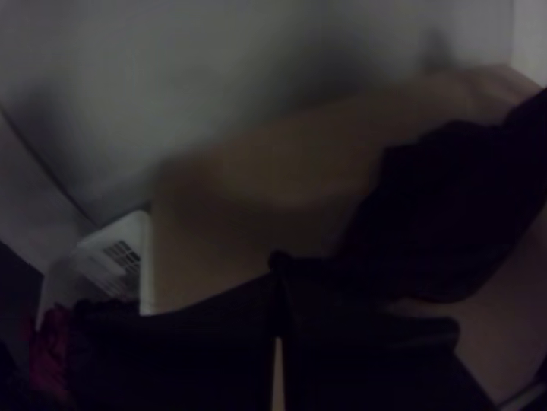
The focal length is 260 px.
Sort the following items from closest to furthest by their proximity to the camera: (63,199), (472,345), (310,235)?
(472,345), (310,235), (63,199)

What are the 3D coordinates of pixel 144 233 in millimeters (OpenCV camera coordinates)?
(-245, 52, 455)

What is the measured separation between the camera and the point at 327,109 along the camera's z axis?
56.2 centimetres

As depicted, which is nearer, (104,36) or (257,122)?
(104,36)

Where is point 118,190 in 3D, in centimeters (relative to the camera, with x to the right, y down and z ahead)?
(-48.2, -4.8, 71.6)

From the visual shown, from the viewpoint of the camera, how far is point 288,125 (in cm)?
55.8

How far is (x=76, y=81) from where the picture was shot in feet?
1.50

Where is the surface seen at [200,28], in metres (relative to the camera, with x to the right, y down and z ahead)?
(-0.167, -0.403, 0.483)

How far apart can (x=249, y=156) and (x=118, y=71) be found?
1.297 feet

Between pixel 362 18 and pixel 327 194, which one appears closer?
pixel 327 194

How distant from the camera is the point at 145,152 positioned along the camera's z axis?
0.66 meters

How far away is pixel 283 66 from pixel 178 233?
0.47 metres

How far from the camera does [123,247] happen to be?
53.6 cm

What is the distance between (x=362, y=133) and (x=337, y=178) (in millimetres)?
130

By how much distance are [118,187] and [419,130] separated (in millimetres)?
816

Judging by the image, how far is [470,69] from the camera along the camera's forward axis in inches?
22.24

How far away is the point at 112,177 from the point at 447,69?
1165 mm

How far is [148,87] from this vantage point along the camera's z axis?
54.4cm

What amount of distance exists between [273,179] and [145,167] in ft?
1.45

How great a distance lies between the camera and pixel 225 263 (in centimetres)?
37.0

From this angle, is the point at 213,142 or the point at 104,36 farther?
the point at 213,142

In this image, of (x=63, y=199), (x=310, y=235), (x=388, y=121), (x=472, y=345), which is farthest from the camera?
(x=63, y=199)

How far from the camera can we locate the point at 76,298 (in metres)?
0.53
